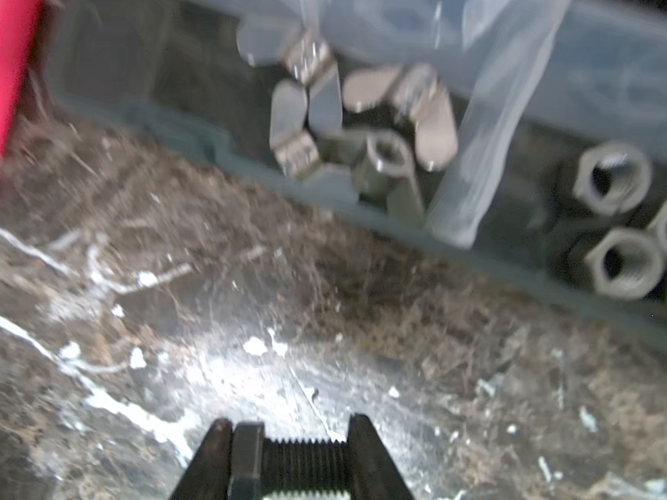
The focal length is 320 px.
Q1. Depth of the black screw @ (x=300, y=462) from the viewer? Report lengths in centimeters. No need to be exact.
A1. 9

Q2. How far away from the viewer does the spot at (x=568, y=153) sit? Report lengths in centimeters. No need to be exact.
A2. 15

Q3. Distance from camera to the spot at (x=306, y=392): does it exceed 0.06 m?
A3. yes

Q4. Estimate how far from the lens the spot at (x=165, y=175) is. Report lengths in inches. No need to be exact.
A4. 6

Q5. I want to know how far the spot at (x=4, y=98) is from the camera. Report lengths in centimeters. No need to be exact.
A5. 14

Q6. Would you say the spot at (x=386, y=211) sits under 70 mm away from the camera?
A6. no

